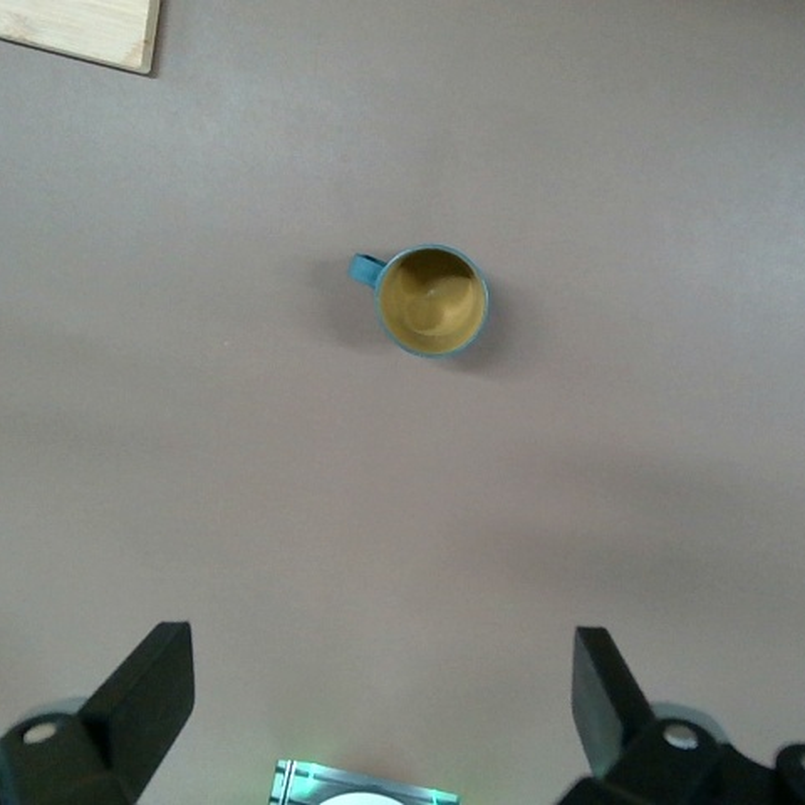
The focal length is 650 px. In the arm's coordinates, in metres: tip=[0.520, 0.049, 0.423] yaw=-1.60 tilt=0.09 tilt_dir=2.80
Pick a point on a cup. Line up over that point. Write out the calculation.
Cup: pixel (430, 289)
Going straight down, the gripper lands at: (427, 378)
Error right in the picture: about 0.003 m
Error up in the picture: about 0.077 m
Picture right, in the arm's axes = (cos(yaw), sin(yaw)) = (cos(-1.60), sin(-1.60)) = (-0.029, -1.000)
Picture up, in the arm's axes = (-sin(yaw), cos(yaw)) = (1.000, -0.029)
Move = error right * picture right + error up * picture up = 0.003 * (-0.029, -1.000) + 0.077 * (1.000, -0.029) = (0.077, -0.005) m
Target = tip + move = (0.520, 0.049) + (0.077, -0.005) = (0.597, 0.044) m
Length of the move = sqrt(0.077^2 + (-0.005)^2) = 0.077 m
Lined up before moving (within 0.02 m)? 0.077 >= 0.02, so no
